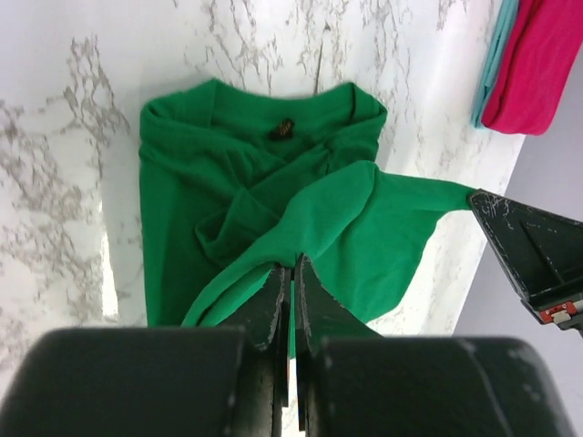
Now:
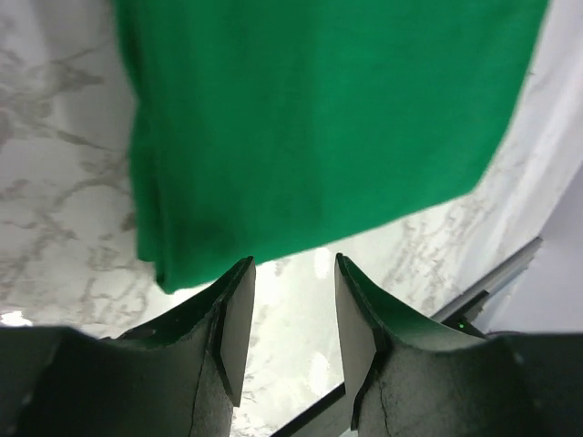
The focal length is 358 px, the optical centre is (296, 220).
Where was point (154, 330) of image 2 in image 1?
on the gripper
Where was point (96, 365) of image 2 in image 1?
on the gripper
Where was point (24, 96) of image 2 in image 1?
[97, 304]
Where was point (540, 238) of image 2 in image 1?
hidden
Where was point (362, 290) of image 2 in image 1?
on the gripper
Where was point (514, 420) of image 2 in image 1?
on the gripper
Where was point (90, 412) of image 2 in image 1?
on the gripper
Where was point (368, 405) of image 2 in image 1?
on the gripper
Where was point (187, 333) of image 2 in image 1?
on the gripper
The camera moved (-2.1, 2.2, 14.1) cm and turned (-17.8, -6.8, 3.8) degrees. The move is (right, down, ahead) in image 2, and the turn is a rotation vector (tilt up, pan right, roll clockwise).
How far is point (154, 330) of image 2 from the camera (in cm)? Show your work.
Same point in image 1: it moves with the camera, so can't triangulate
Depth ~ 7.3 cm
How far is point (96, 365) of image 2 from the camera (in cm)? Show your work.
Same point in image 1: it moves with the camera, so can't triangulate
Depth ~ 3.9 cm
